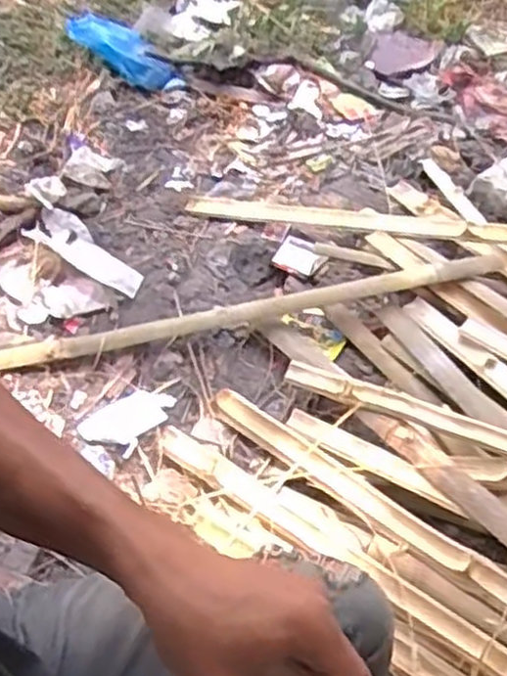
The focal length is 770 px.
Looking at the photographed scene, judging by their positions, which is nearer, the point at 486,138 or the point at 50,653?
the point at 50,653

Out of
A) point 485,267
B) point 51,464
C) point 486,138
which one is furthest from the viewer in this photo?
point 486,138

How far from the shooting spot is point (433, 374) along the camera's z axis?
3.410ft

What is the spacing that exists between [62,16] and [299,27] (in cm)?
45.2

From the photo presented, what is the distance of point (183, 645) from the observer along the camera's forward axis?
0.376 metres

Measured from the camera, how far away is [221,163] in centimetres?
134.4

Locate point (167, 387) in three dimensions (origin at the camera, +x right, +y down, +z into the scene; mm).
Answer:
(-118, 70, 1064)

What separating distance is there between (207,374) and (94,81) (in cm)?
64.3

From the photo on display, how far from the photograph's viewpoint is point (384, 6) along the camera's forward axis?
1.590 metres

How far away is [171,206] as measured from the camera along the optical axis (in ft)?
4.178

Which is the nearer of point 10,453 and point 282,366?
point 10,453

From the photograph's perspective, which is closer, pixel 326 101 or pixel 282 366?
pixel 282 366

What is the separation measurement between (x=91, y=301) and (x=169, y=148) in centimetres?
37.1

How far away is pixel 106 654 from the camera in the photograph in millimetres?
634

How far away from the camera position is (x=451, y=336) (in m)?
1.071

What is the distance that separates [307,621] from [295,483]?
1.937 ft

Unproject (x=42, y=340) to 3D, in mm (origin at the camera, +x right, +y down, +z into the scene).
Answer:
(-293, 5, 1078)

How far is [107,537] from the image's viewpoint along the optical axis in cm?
40.0

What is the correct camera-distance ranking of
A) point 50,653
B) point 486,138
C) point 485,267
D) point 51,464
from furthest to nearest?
1. point 486,138
2. point 485,267
3. point 50,653
4. point 51,464

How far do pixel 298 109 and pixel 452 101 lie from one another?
30.4 cm

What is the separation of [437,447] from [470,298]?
10.12 inches

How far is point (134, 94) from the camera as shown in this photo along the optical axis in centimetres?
141.7

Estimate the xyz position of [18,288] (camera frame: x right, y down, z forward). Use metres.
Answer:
(-0.342, -0.072, 1.134)
